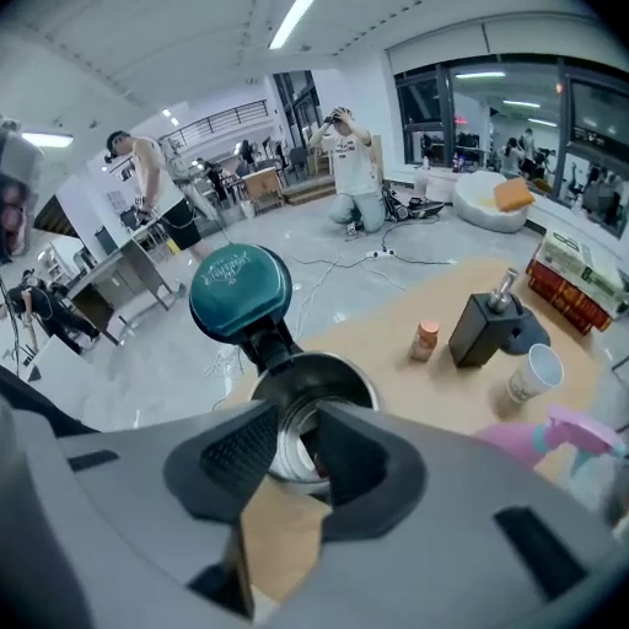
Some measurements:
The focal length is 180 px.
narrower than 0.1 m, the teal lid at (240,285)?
yes
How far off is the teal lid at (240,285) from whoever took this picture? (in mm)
approx. 136 mm
